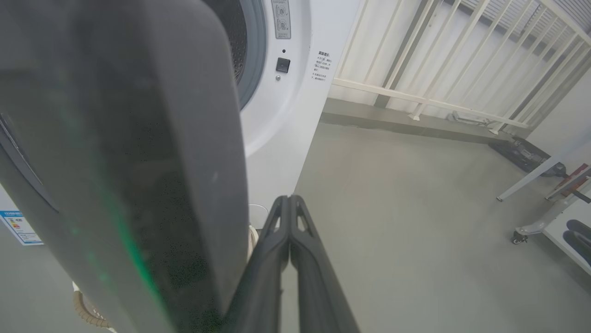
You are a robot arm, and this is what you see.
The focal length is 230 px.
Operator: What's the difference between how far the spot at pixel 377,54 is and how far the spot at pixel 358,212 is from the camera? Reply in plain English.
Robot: It's 47 cm farther away.
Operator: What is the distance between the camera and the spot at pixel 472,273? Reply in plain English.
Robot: 71 cm, roughly.
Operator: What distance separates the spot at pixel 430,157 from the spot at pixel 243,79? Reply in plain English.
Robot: Roughly 128 cm in a straight line.
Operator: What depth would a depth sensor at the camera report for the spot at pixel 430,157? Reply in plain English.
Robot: That's 131 cm.
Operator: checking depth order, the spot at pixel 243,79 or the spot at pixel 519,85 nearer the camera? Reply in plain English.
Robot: The spot at pixel 243,79, I think.
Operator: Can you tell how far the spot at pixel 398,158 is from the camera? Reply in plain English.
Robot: Approximately 120 cm.
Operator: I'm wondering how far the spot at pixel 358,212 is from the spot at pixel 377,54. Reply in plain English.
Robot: approx 93 cm
